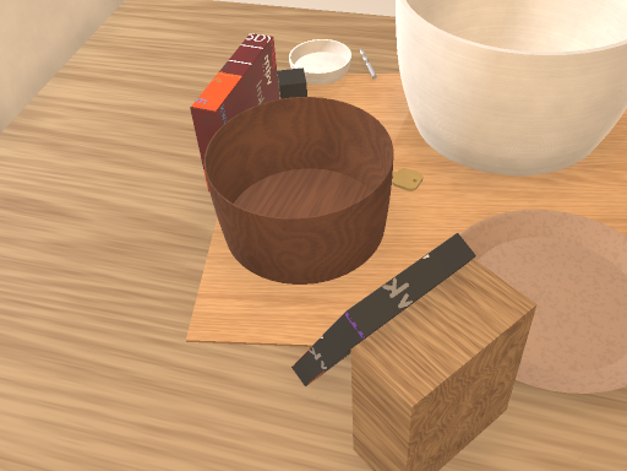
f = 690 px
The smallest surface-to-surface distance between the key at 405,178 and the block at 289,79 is 12.1 centimeters.
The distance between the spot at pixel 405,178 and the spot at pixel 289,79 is 17.5 centimeters.
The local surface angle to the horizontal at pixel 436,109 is 81°.
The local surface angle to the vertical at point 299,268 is 5°.
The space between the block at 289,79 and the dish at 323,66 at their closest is 0.8 centimeters.
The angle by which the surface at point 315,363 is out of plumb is 0°.
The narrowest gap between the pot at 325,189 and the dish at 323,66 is 13.5 centimeters.
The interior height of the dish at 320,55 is 1.4 centimeters.
